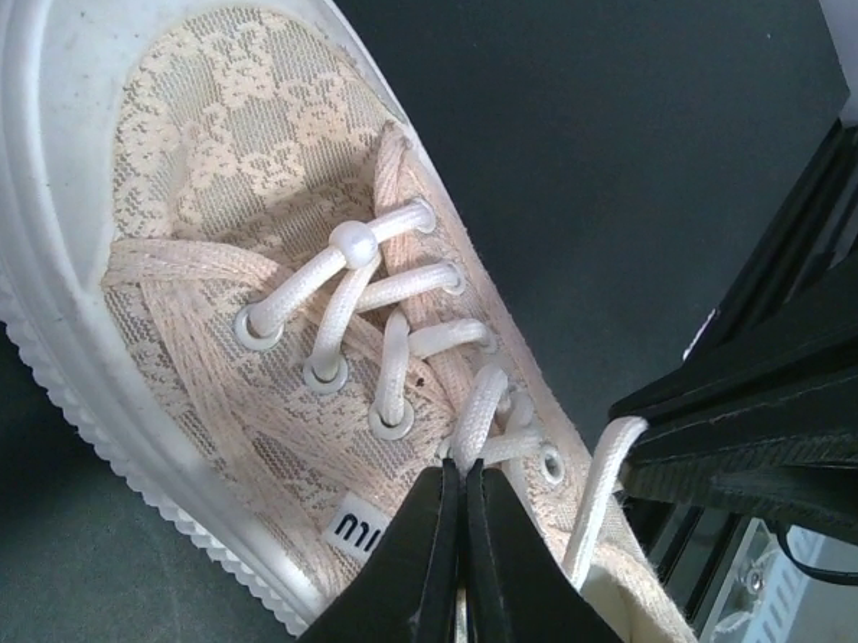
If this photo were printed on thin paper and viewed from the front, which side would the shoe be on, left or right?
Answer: left
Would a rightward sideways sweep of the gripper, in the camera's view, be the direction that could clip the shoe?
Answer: no
